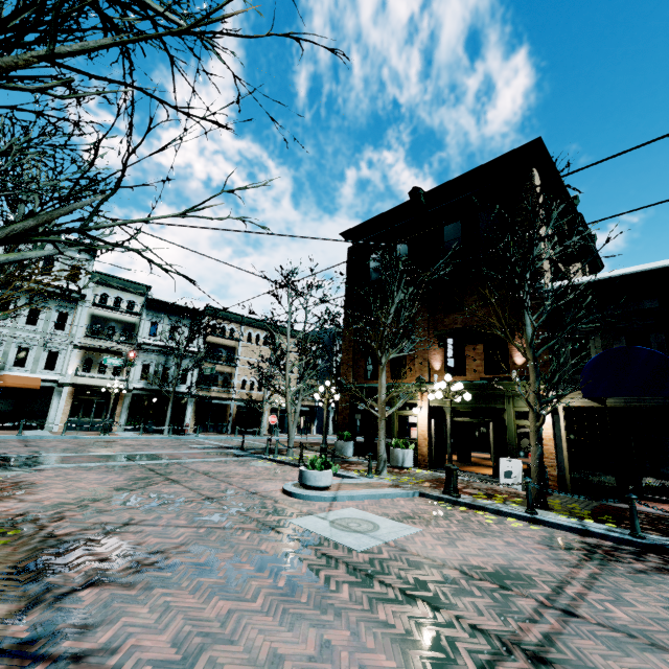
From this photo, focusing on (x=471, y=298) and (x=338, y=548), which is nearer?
(x=338, y=548)

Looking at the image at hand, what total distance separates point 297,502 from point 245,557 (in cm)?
369

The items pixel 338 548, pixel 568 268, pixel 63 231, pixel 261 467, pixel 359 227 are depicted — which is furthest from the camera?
pixel 359 227

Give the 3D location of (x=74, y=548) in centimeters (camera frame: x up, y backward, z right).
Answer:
(-333, -521, -405)

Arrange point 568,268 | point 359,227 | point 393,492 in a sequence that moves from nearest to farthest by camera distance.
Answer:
1. point 393,492
2. point 568,268
3. point 359,227

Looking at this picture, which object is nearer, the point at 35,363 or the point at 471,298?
the point at 471,298

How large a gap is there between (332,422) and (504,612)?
37674 mm

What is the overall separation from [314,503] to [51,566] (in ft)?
18.1

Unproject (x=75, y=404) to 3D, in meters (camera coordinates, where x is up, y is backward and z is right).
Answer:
(-5.13, -24.69, -19.09)

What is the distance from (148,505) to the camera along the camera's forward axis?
304 inches

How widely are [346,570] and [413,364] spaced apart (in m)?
12.6

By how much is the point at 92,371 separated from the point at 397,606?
95.2 feet

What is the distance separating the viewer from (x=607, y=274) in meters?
11.8

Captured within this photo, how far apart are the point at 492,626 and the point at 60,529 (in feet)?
23.0

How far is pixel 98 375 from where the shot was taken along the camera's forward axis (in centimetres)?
2588

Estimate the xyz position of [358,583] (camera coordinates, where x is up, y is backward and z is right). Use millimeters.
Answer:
(-3462, -4645, 327)

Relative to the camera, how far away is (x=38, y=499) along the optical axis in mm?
7668

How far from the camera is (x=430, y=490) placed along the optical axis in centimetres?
1065

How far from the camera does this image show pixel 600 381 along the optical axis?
8.50 metres

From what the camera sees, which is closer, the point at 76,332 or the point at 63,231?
the point at 63,231

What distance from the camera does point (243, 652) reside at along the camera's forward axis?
10.4 ft

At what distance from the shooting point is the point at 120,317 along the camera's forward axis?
27516 mm

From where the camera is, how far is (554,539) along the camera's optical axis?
23.1ft
